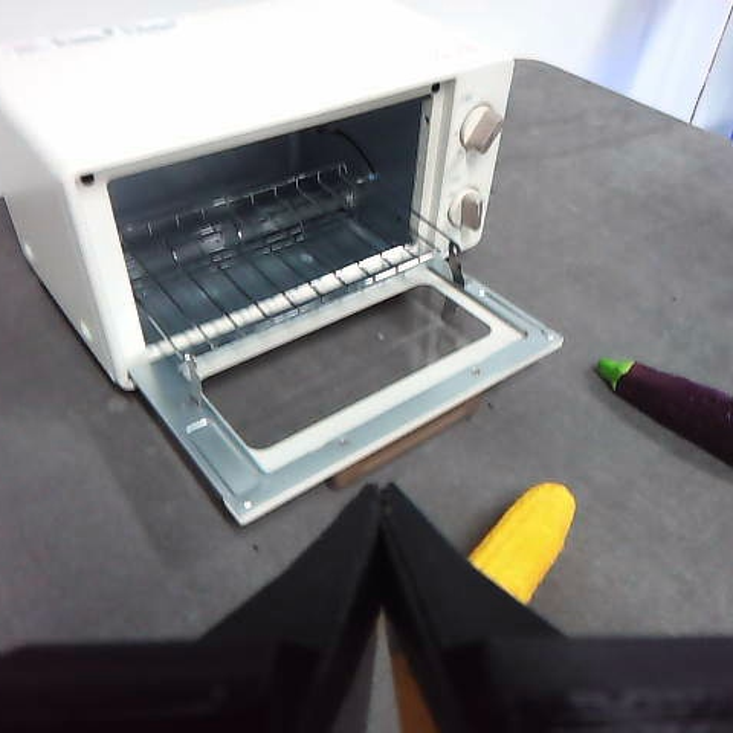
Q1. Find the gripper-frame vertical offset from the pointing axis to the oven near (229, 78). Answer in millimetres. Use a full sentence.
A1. The TCP, moving up or down in the gripper's frame to center on the oven near (229, 78), needs to go 90 millimetres up.

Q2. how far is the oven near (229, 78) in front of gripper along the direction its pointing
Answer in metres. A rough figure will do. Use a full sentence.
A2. The approach depth from the fingertips to the oven near (229, 78) is about 0.41 metres.

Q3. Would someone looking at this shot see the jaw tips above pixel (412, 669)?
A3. Yes.

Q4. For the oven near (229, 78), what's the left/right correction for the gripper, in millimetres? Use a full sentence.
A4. Measured sideways from the fingers, the position of the oven near (229, 78) is 104 millimetres left.

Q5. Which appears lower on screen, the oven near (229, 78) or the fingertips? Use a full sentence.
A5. In the 2D image, the fingertips appear lower than the oven near (229, 78).

